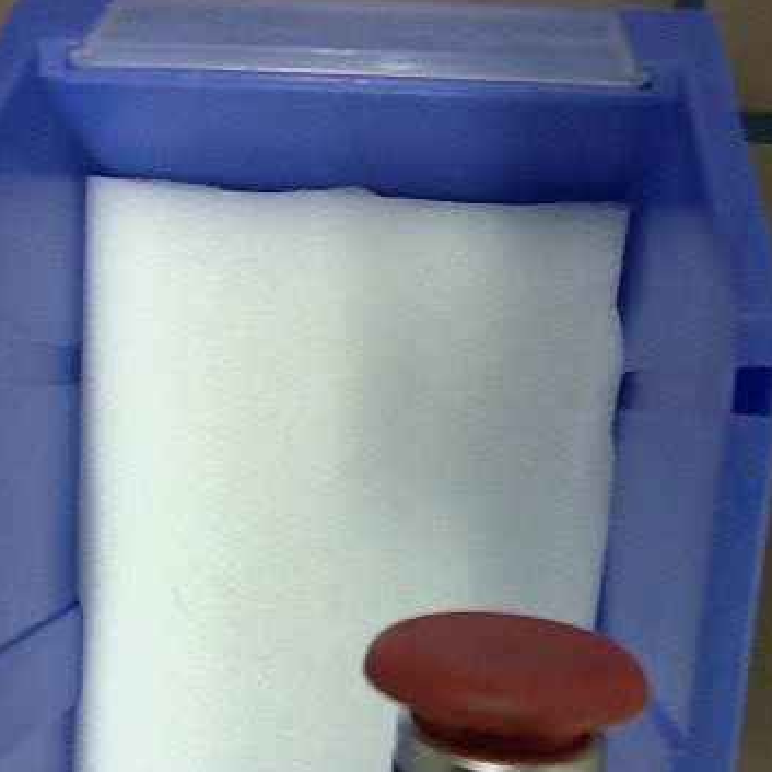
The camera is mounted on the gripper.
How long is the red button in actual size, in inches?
It's about 1.7 inches long.
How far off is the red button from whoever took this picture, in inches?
The camera is 5.7 inches from the red button.
